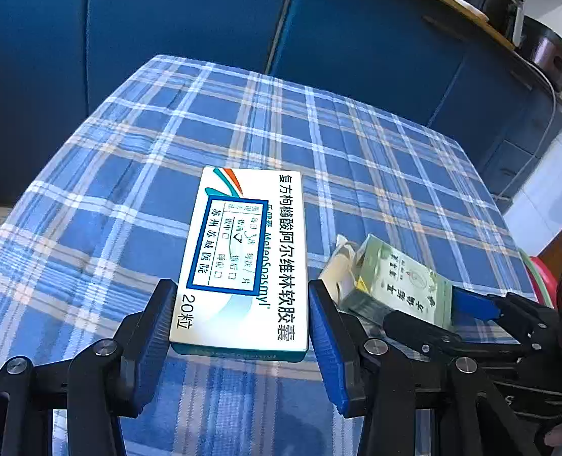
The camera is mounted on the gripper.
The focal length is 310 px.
How far apart are pixel (360, 292) and pixel (207, 43) in real space, point to point in mm? -> 537
Is pixel (152, 166) more in the foreground than pixel (264, 392)? -> no
How far off is pixel (450, 78) from whoever took this picture in mm? -> 649
Work out how far pixel (7, 57) is from the camera's viewpoint. Use mm. -> 383
Pixel (207, 43) is how far from the camera in mm? -> 509
